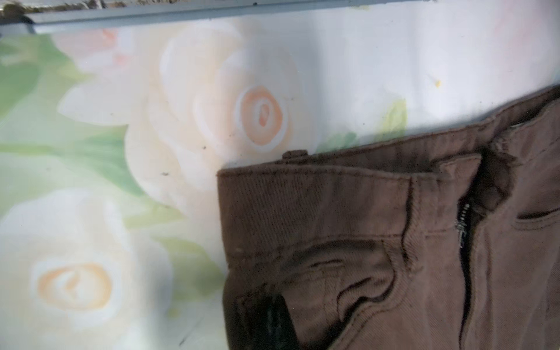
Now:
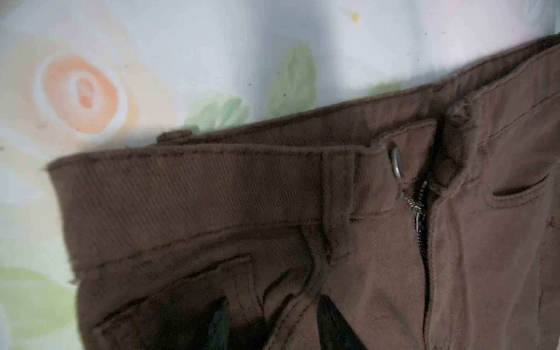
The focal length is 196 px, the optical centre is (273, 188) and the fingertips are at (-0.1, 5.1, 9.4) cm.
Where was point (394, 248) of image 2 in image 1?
[445, 262]
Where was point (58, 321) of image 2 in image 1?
[203, 291]
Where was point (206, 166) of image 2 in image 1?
[329, 183]
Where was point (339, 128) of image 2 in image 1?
[407, 156]
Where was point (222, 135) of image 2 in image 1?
[329, 156]
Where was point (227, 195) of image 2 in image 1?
[337, 209]
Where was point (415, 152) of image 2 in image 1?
[461, 180]
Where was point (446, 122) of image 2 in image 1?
[490, 157]
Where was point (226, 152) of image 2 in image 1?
[343, 173]
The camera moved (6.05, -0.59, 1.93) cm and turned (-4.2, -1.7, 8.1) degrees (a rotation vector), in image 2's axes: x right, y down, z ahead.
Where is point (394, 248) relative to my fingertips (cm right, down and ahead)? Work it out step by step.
In image 1: (445, 262)
Lens distortion: small
With the camera's turn undone = (445, 262) rotated by (4.2, 1.7, -8.1) degrees = (460, 223)
Parallax in x = 460 - 394 = 66 px
Pixels from centre = 460 - 273 = 187 px
Depth = (focal length × move right - pixels from centre × move ahead) / parallax = (196 × 6.05 - 187 × 1.93) / 66 = (1185.8 - 360.91) / 66 = 824.89 / 66 = 12.5 cm
Right of the camera ≈ 7.7 cm
Down from the camera ≈ 3.6 cm
Offset = (right, down, depth) - fingertips = (7.7, 3.6, 12.5) - (-0.1, 5.1, 9.4) = (7.8, -1.5, 3.1) cm
Between the fingers? no
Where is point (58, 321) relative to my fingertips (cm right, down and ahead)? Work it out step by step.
In image 1: (203, 291)
Lens distortion: small
With the camera's turn undone = (203, 291) rotated by (4.2, 1.7, -8.1) degrees = (225, 280)
Parallax in x = 225 - 58 = 167 px
Pixels from centre = 225 - 273 = -48 px
Depth = (focal length × move right - pixels from centre × move ahead) / parallax = (196 × 6.05 - (-48) × 1.93) / 167 = (1185.8 - (-92.64)) / 167 = 1278.44 / 167 = 7.7 cm
Right of the camera ≈ -8.5 cm
Down from the camera ≈ 4.8 cm
Offset = (right, down, depth) - fingertips = (-8.5, 4.8, 7.7) - (-0.1, 5.1, 9.4) = (-8.4, -0.3, -1.7) cm
Between the fingers? no
